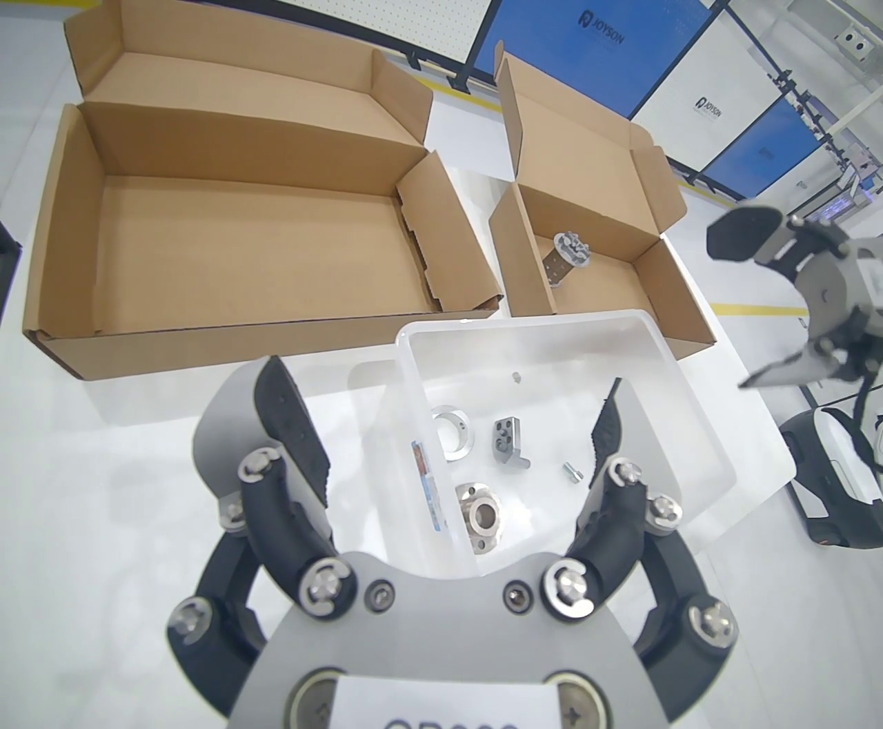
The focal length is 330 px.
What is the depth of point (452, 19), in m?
1.623
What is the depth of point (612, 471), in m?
0.085
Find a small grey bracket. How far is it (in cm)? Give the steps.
Position in the image: (507, 429)
Endpoints: (501, 418), (514, 466)
Size in the image = sqrt((514 - 501)^2 + (466 - 418)^2) = 50 px
Real size: about 4.6 cm
Depth = focal length * real size / size in the image = 330 * 4.6 / 50 = 30.4 cm
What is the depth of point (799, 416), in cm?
163.6
